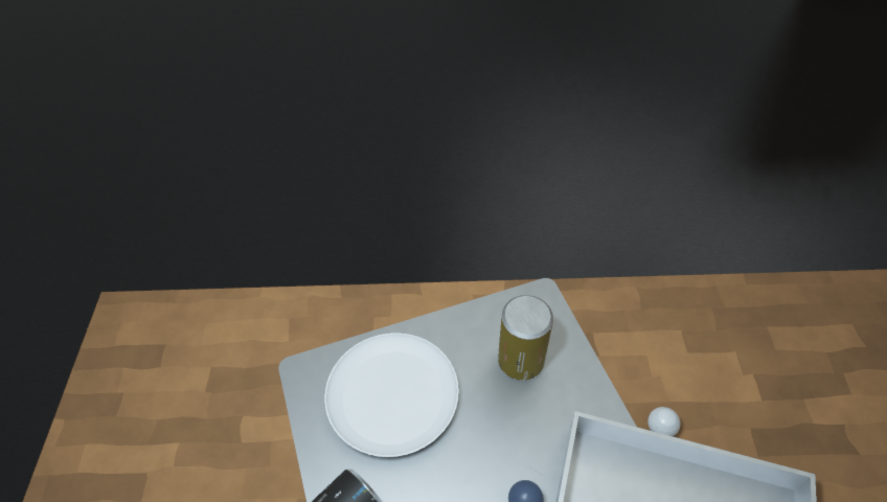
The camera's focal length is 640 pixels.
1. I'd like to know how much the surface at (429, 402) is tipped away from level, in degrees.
roughly 0°
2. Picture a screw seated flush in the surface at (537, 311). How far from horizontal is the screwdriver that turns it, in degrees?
roughly 90°
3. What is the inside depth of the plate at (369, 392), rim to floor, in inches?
roughly 0.6 inches
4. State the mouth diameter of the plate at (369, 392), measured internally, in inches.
roughly 7.0 inches
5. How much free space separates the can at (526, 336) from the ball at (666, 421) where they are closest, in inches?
roughly 6.0 inches
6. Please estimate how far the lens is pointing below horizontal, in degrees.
roughly 52°
